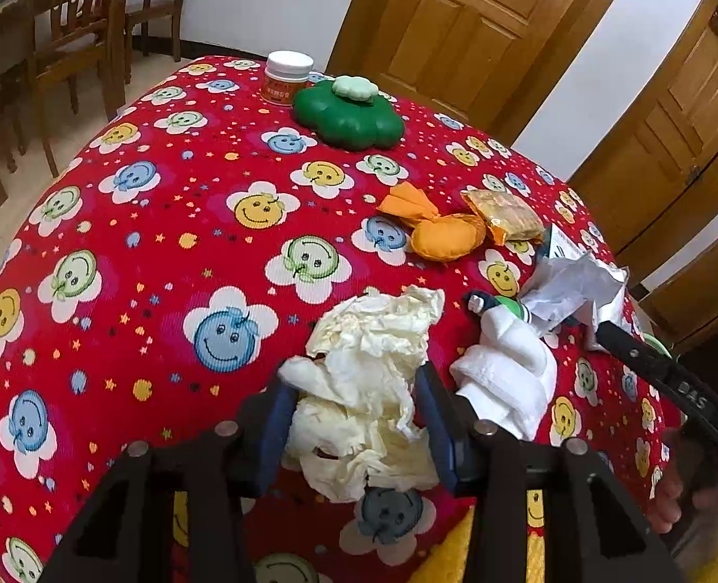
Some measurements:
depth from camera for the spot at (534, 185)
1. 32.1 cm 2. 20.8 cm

1

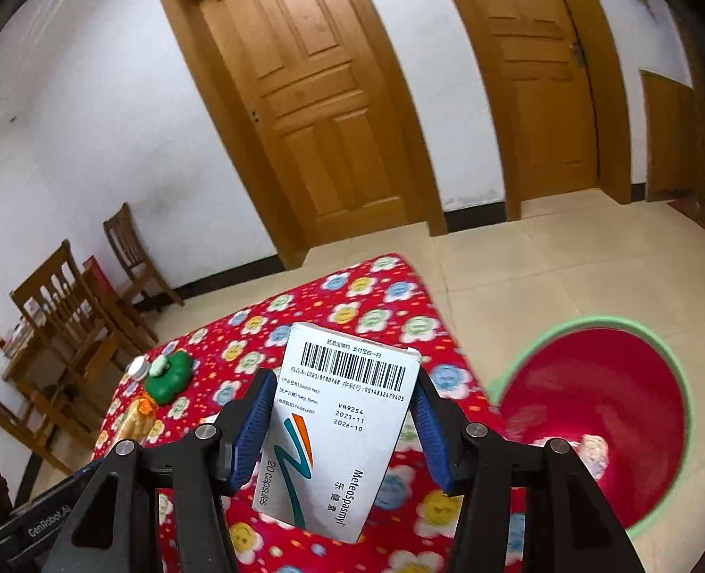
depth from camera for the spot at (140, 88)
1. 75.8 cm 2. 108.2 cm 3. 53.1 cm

2

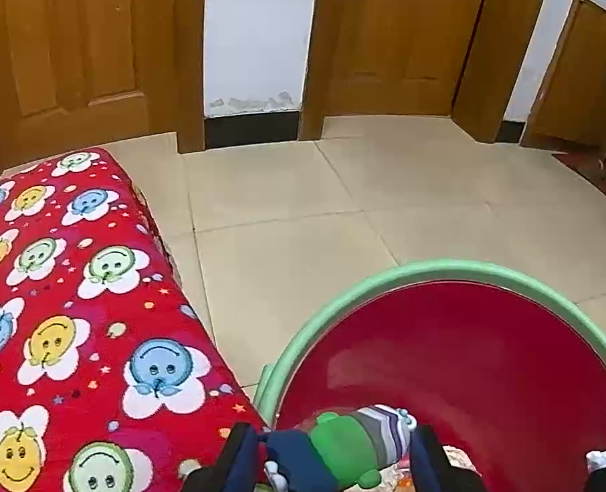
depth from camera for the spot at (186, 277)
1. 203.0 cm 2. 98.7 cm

2

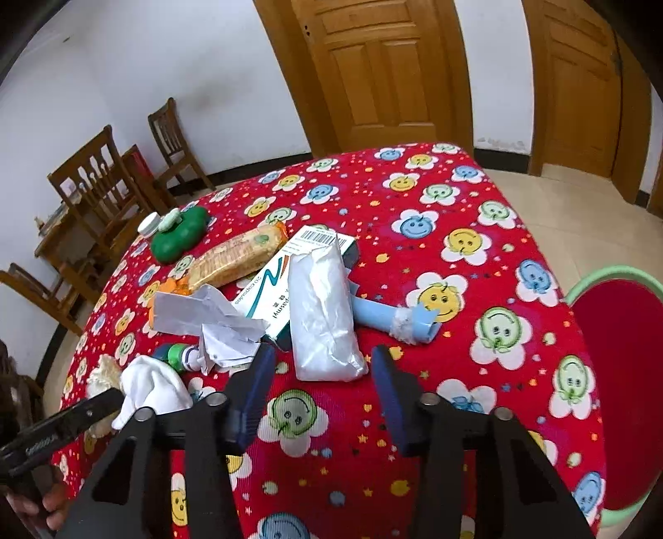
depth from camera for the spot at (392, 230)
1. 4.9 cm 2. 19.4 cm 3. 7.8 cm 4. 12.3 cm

2

